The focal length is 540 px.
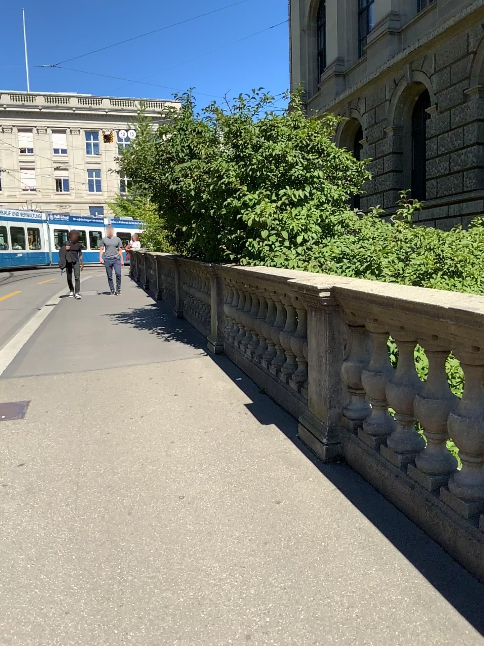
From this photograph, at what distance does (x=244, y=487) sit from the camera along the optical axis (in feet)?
9.57

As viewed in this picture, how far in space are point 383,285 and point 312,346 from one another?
33.1 inches

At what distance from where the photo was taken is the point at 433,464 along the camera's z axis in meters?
2.43

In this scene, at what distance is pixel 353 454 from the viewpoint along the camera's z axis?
9.95 feet

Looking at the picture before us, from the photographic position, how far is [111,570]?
2242mm

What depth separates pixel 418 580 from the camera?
208cm

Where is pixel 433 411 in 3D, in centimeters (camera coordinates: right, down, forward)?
(85, 40, 239)

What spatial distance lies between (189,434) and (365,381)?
4.68 ft

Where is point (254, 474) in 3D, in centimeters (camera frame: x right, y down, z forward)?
(7, 87, 306)

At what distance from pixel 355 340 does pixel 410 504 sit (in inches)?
39.6

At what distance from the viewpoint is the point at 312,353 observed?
3.35 m

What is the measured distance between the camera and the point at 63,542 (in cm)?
247

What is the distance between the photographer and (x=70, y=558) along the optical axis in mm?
2348

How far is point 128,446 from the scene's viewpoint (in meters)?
3.57

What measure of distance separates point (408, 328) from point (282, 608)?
1.28 m

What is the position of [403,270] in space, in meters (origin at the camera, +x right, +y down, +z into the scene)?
(1.41, -0.45, 4.72)

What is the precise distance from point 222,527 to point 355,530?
0.61 m

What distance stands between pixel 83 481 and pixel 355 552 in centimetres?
160

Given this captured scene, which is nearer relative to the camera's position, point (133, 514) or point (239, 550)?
point (239, 550)
